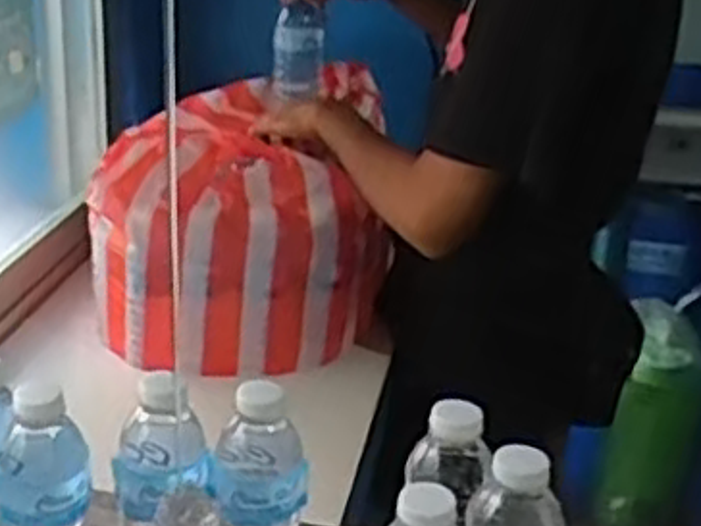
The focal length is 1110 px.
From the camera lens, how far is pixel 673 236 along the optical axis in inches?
93.22

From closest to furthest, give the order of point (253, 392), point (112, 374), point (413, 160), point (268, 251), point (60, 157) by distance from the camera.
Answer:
point (253, 392)
point (413, 160)
point (268, 251)
point (112, 374)
point (60, 157)

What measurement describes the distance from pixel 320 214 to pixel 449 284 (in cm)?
15.0

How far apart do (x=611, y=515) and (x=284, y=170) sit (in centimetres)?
144.6

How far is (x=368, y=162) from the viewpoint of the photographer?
106.2 cm

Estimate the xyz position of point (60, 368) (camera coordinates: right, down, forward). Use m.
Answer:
(-0.317, 0.115, 1.188)

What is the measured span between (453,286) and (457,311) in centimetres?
3.9

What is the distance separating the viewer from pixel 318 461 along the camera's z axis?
116.1cm

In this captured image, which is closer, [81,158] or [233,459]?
[233,459]

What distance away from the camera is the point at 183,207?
111.6 centimetres

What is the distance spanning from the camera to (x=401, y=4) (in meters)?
1.29

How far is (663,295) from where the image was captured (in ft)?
7.94

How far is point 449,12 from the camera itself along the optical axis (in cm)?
127.5

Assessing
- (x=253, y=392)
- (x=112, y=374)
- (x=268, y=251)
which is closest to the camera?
(x=253, y=392)

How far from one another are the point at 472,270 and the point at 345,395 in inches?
9.18

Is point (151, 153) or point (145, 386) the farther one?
point (151, 153)

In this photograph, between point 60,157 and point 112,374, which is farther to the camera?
point 60,157

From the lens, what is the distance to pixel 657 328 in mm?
2345

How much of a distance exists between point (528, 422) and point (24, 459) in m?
0.61

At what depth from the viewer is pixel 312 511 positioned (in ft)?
3.79

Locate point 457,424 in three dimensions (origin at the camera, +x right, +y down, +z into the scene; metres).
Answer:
(0.065, 0.099, 0.686)

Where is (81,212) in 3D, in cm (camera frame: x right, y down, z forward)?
(-28.8, -5.4, 117.6)

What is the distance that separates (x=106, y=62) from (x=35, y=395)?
0.86m
